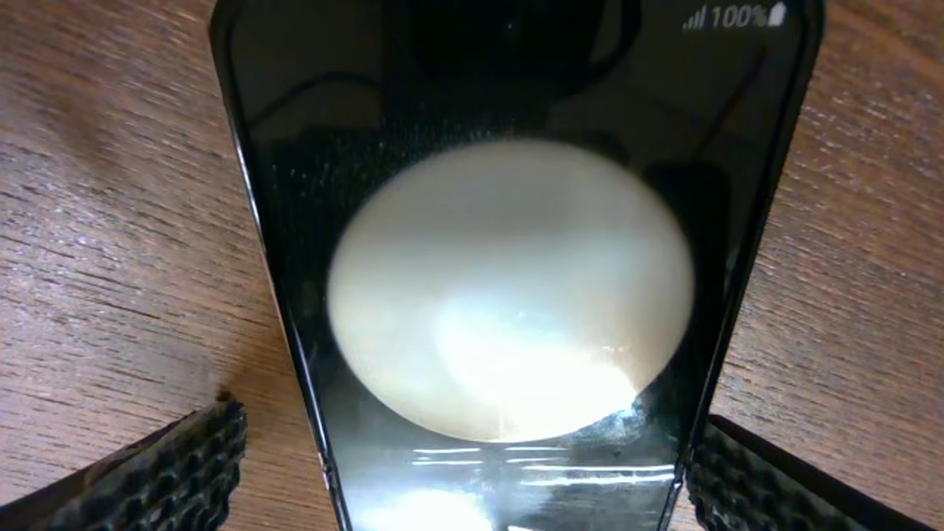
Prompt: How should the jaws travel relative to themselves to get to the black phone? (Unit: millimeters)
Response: Looks like 13 mm left, 66 mm up and 2 mm back.

